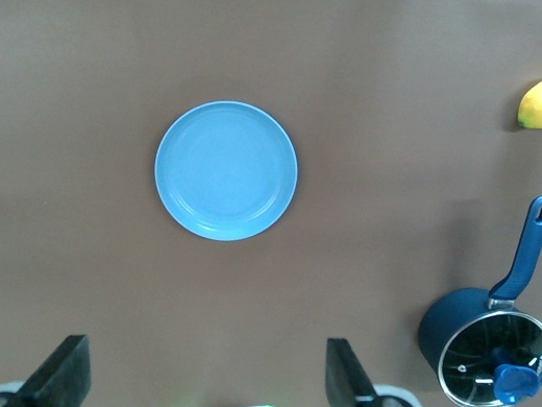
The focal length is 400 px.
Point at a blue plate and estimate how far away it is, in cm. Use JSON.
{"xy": [227, 165], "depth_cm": 58.3}
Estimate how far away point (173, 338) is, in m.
0.662
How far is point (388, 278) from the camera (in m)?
0.641
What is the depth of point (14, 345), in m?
0.660
